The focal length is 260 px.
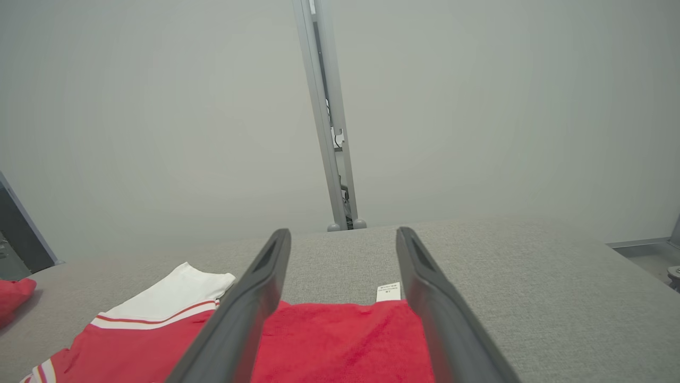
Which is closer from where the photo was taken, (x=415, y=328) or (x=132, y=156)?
(x=415, y=328)

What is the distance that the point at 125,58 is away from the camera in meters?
0.61

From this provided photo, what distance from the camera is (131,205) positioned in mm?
769

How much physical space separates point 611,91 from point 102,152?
1.30 m

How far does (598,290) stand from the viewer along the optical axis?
0.839 feet

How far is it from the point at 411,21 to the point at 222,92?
466mm

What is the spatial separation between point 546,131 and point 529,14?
262 mm

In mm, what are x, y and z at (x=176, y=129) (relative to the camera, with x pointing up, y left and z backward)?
(216, 426, -674)

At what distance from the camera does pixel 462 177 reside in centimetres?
69.4

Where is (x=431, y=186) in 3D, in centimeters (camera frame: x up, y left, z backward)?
(7.0, -24.9, -71.1)

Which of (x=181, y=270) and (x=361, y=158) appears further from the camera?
(x=361, y=158)

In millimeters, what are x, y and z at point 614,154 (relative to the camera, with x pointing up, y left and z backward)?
(148, -699, -638)

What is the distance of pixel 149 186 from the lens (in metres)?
0.74

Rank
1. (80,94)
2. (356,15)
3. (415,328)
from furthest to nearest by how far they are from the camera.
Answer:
(80,94), (356,15), (415,328)

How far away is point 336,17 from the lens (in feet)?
1.86

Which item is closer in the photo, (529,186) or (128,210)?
(529,186)

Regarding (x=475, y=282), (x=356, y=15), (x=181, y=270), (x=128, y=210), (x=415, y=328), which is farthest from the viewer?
(x=128, y=210)

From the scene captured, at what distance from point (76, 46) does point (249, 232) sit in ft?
2.03

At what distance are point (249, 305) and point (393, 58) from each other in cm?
65.9

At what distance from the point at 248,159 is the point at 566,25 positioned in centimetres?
79.7

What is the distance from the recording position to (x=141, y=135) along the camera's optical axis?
68.5 cm

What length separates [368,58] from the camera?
59.7cm

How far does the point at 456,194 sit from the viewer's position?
0.72 m
